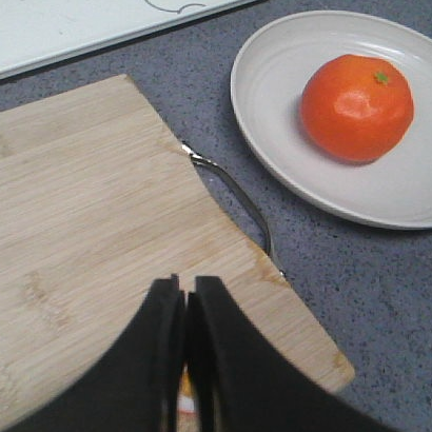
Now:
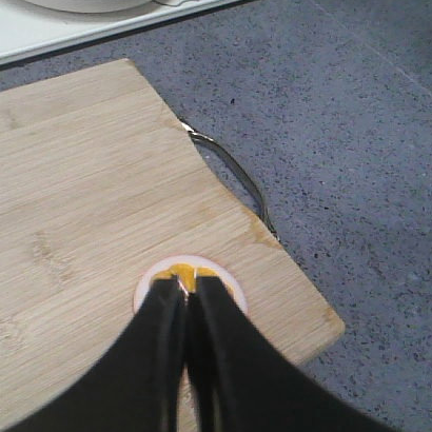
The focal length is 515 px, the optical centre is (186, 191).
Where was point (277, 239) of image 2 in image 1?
[284, 275]
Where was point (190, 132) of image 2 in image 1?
[191, 155]
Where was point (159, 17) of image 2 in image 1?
[160, 25]
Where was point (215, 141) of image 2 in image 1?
[218, 165]
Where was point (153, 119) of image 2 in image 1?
[153, 143]
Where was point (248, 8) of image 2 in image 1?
[253, 12]
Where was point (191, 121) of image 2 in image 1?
[193, 142]
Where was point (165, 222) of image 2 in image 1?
[166, 259]
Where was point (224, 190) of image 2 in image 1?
[228, 220]
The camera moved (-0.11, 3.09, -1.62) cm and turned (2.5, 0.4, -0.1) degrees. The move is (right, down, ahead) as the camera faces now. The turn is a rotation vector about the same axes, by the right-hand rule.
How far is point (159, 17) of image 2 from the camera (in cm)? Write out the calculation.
In image 1: (160, 25)
Lens distortion: small
With the camera's turn undone = (160, 25) rotated by (-2.5, -0.4, 0.1) degrees = (157, 49)
Shift in y = 49 - 17 = 32 px
Pixels from centre = 49 - 191 = -142 px
Depth = (focal length * move down - pixels from centre * move ahead) / shift = (515 * 3.09 - (-142) * (-1.62)) / 32 = (1591.35 - 230.04) / 32 = 1361.31 / 32 = 42.5 cm
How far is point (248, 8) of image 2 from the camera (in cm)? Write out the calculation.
In image 1: (253, 12)
Lens distortion: small
With the camera's turn undone = (253, 12) rotated by (-2.5, -0.4, 0.1) degrees = (249, 37)
Shift in y = 37 - 8 = 29 px
Pixels from centre = 37 - 191 = -154 px
Depth = (focal length * move down - pixels from centre * move ahead) / shift = (515 * 3.09 - (-154) * (-1.62)) / 29 = (1591.35 - 249.48) / 29 = 1341.87 / 29 = 46.3 cm
